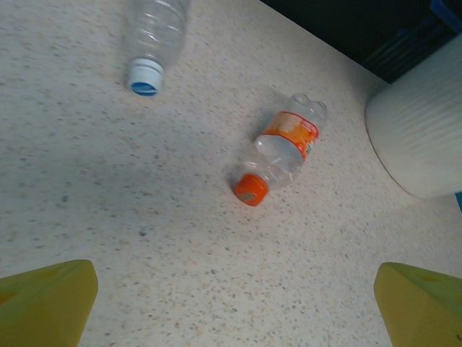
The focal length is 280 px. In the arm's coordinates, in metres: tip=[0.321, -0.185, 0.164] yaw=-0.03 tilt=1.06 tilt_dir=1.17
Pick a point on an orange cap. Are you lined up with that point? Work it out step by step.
Orange cap: pixel (250, 191)
Spot straight below the gripper: (124, 297)
Gap right in the picture ≈ 0.094 m
Gap up in the picture ≈ 0.098 m
Picture right, in the arm's axes = (cos(yaw), sin(yaw)) = (cos(-0.03), sin(-0.03)) = (1.000, -0.030)
Picture up, in the arm's axes = (-sin(yaw), cos(yaw)) = (0.030, 1.000)
Move = gap right · picture right + gap up · picture up = 0.094 · (1.000, -0.030) + 0.098 · (0.030, 1.000) = (0.097, 0.095) m
Target = tip + move = (0.321, -0.185) + (0.097, 0.095) = (0.418, -0.090) m
Distance to move = √(0.097² + 0.095²) = 0.136 m
Lined up (within 0.02 m)? 0.136 ≥ 0.02, so no
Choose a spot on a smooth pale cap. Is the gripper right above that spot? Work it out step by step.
Smooth pale cap: pixel (145, 79)
Spot straight below the gripper: (124, 297)
Gap right in the picture ≈ -0.022 m, ignoring height (the point only appears right of the landing spot because of the viewpoint)
Gap up in the picture ≈ 0.178 m
Picture right, in the arm's axes = (cos(yaw), sin(yaw)) = (cos(-0.03), sin(-0.03)) = (1.000, -0.030)
Picture up, in the arm's axes = (-sin(yaw), cos(yaw)) = (0.030, 1.000)
Move = gap right · picture right + gap up · picture up = -0.022 · (1.000, -0.030) + 0.178 · (0.030, 1.000) = (-0.017, 0.179) m
Target = tip + move = (0.321, -0.185) + (-0.017, 0.179) = (0.304, -0.006) m
Distance to move = √((-0.017)² + 0.179²) = 0.180 m
Lined up (within 0.02 m)? 0.180 ≥ 0.02, so no
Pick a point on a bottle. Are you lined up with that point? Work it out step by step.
Bottle: pixel (273, 164)
Spot straight below the gripper: (124, 297)
Gap right in the picture ≈ 0.111 m
Gap up in the picture ≈ 0.126 m
Picture right, in the arm's axes = (cos(yaw), sin(yaw)) = (cos(-0.03), sin(-0.03)) = (1.000, -0.030)
Picture up, in the arm's axes = (-sin(yaw), cos(yaw)) = (0.030, 1.000)
Move = gap right · picture right + gap up · picture up = 0.111 · (1.000, -0.030) + 0.126 · (0.030, 1.000) = (0.115, 0.123) m
Target = tip + move = (0.321, -0.185) + (0.115, 0.123) = (0.436, -0.062) m
Distance to move = √(0.115² + 0.123²) = 0.168 m
Lined up (within 0.02 m)? 0.168 ≥ 0.02, so no
